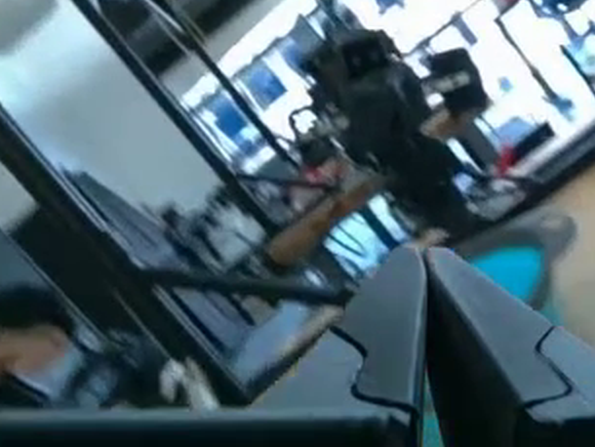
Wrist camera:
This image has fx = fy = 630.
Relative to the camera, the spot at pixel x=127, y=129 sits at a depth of 410.0 cm.
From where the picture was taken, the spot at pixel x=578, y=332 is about 47.0 cm away.
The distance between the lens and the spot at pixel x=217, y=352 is 82.8 cm.
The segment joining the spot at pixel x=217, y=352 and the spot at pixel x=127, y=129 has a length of 348.9 cm.
